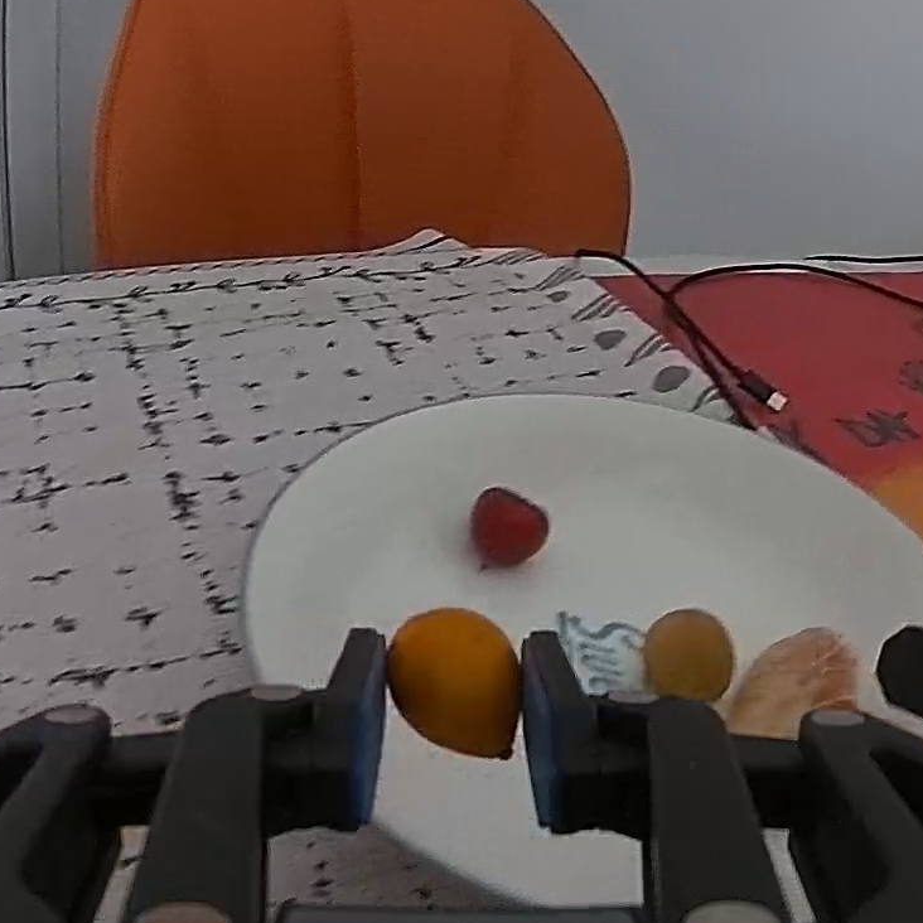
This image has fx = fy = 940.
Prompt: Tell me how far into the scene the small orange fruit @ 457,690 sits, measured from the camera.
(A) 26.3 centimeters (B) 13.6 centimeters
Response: B

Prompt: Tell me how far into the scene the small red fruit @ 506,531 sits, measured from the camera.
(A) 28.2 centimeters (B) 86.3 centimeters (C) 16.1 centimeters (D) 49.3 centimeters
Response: A

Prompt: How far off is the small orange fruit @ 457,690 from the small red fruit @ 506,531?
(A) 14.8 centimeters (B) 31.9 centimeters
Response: A

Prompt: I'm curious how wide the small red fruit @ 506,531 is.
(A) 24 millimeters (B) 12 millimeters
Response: A

